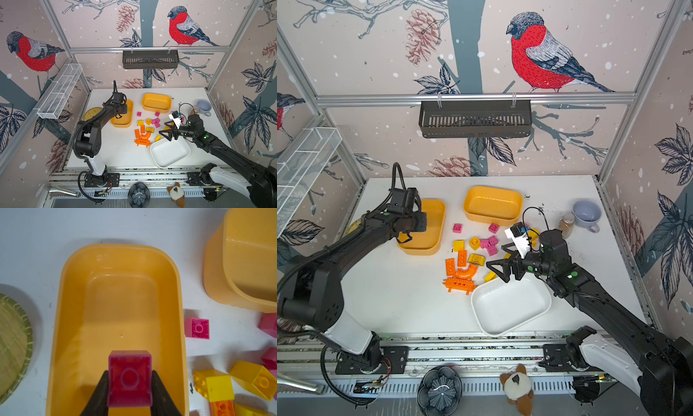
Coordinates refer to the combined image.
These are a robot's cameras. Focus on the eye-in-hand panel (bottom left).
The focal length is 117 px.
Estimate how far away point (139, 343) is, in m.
0.206
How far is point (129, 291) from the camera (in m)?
0.220
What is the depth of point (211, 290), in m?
0.211
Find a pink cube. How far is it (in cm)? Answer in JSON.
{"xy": [129, 379], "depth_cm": 8.1}
